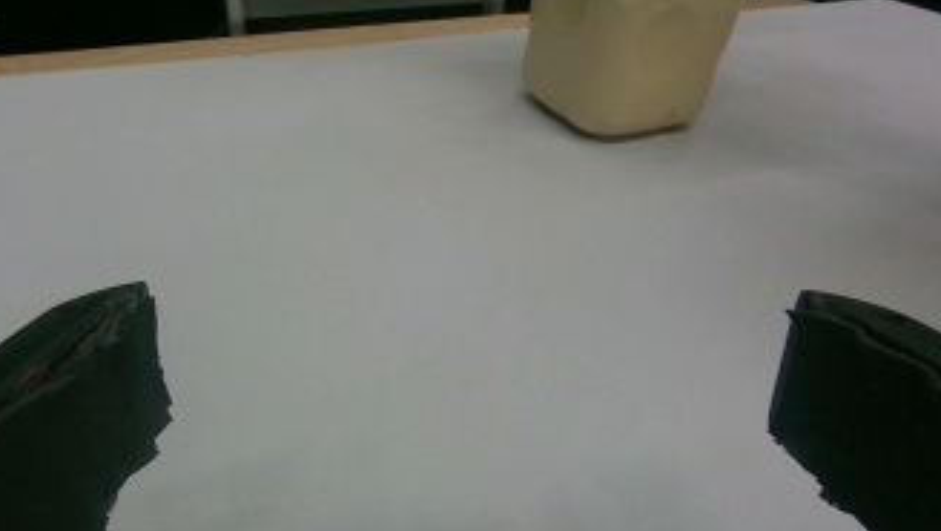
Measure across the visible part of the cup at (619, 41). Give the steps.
True size ≈ 9.8 cm
Opposite edges: (529, 41), (727, 41)
Apparent size = 727 − 529 = 198 px
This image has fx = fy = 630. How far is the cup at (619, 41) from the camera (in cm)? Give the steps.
Distance from the camera = focal length × true size / apparent size = 630 × 9.8 / 198 = 31.2 cm
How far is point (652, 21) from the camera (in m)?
0.285
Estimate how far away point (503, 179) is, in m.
0.293
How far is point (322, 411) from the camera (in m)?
0.184
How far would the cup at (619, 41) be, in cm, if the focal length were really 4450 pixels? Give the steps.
Distance from the camera = focal length × true size / apparent size = 4450 × 9.8 / 198 = 220.3 cm
